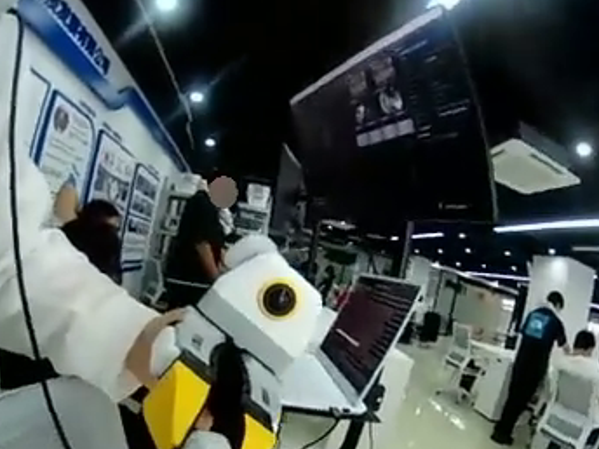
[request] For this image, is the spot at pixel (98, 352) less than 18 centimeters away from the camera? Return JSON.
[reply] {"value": false}
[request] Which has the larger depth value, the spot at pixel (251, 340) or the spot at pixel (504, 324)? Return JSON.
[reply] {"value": "spot at pixel (504, 324)"}
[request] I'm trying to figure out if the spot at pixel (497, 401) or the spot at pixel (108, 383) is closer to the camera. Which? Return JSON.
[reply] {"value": "spot at pixel (108, 383)"}
